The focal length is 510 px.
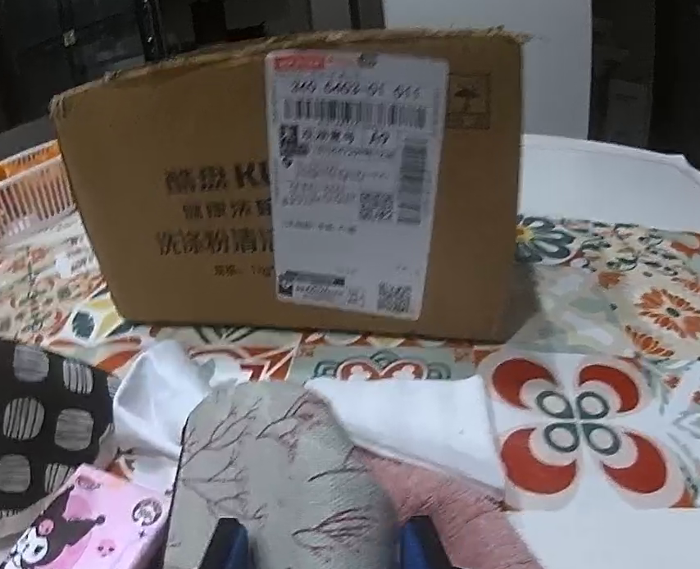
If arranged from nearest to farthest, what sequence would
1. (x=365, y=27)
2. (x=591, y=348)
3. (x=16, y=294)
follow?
1. (x=591, y=348)
2. (x=16, y=294)
3. (x=365, y=27)

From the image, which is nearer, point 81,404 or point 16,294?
point 81,404

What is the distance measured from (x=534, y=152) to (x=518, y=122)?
423 mm

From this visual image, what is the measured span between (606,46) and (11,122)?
3396mm

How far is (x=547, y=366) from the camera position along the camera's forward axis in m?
0.232

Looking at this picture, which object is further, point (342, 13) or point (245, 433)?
point (342, 13)

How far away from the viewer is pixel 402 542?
10.3 centimetres

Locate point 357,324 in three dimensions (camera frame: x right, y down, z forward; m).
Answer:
(0.004, 0.020, 0.257)

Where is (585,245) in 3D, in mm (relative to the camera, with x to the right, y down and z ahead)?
(174, -36, 349)

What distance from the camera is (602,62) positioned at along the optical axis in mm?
2903

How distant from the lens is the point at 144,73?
0.672 ft

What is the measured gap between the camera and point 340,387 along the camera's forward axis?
0.730 ft

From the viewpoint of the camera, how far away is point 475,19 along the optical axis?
1238 millimetres

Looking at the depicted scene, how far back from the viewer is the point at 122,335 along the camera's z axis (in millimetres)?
286

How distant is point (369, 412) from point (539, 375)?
8.7 centimetres

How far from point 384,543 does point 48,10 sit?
2.025 meters

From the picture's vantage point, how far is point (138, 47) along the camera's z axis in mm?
1495

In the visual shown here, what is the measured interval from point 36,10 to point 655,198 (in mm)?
1970

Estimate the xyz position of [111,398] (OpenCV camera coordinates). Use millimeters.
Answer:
(-105, 47, 201)

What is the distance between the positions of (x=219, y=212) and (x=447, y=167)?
108mm

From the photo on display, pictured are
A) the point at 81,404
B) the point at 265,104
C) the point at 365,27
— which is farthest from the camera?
the point at 365,27

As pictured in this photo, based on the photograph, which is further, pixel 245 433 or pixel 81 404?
pixel 81 404

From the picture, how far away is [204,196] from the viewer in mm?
234
